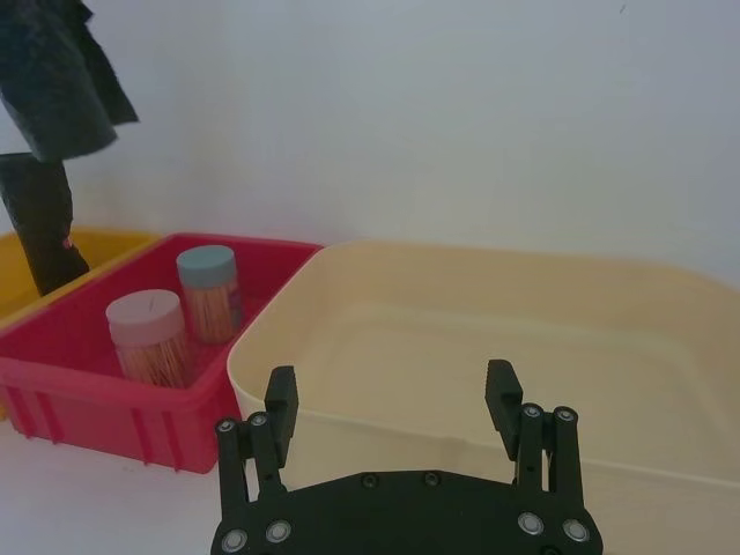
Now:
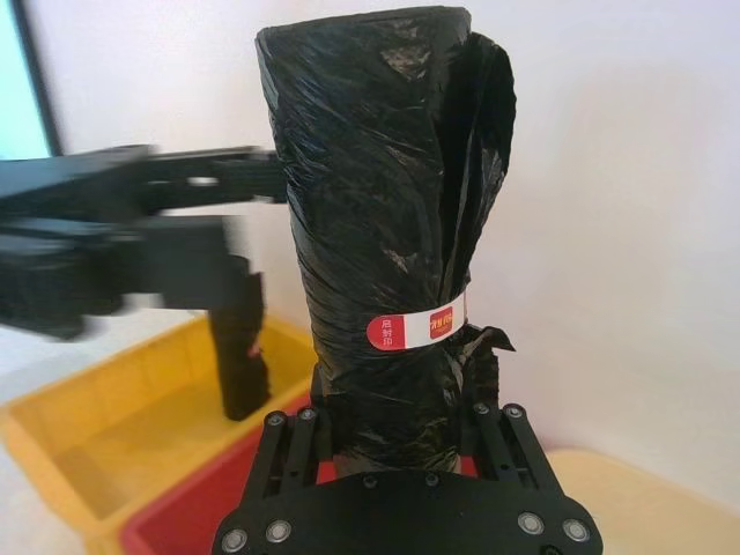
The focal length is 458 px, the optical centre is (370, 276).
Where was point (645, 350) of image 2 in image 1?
[374, 147]
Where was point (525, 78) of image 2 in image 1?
out of view
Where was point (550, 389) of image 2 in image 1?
[325, 202]
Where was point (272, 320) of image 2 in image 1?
[80, 228]
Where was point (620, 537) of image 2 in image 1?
[393, 294]
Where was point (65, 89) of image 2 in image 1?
out of view
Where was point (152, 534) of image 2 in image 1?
out of view
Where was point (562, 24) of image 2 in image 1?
out of view
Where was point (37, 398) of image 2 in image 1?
out of view
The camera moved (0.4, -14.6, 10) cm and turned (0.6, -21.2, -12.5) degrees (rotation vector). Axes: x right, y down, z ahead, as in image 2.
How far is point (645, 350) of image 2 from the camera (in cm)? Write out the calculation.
Same point in image 1: (374, 147)
Lens distortion: small
With the camera's turn undone = (374, 147) rotated by (-0.6, 21.2, 12.5) degrees = (582, 165)
Parallax in y = 165 - 350 = -185 px
Pixels from centre = 165 - 276 = -111 px
Depth = (focal length · move down - pixels from centre · move ahead) / parallax = (458 · (-14.6) - (-111) · 10) / (-185) = (-6686.8 - (-1110)) / (-185) = -5576.8 / (-185) = 30.1 cm
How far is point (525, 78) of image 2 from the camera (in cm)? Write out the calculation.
Same point in image 1: out of view, so can't triangulate
Depth by eye ≈ 28.9 cm
